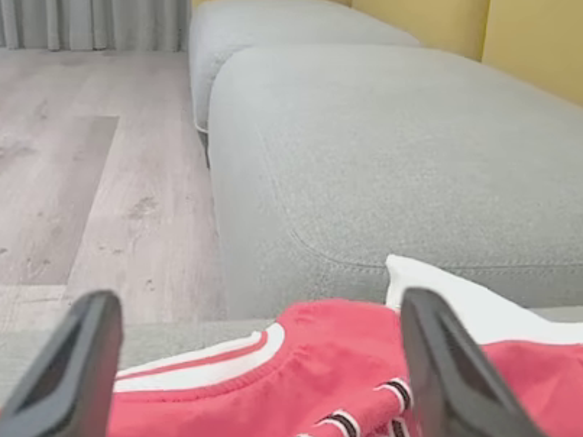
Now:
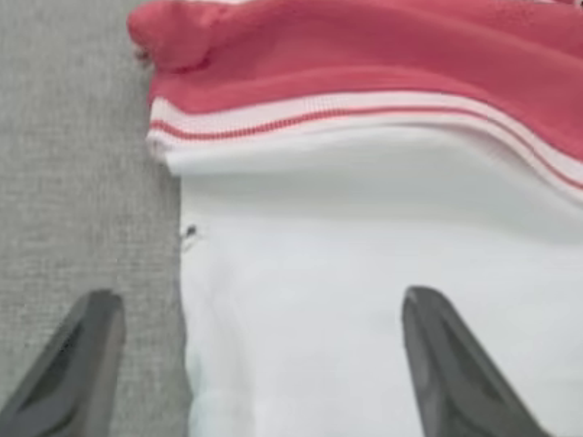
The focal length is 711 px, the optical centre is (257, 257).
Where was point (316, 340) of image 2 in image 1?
out of view
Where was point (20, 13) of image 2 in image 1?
out of view
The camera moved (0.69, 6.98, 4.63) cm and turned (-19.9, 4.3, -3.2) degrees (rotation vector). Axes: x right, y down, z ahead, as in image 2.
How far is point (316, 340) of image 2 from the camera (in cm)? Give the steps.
In image 1: out of view, so can't triangulate
Estimated depth: about 14.3 cm
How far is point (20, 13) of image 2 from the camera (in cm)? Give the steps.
In image 1: out of view, so can't triangulate
Estimated depth: about 23.6 cm
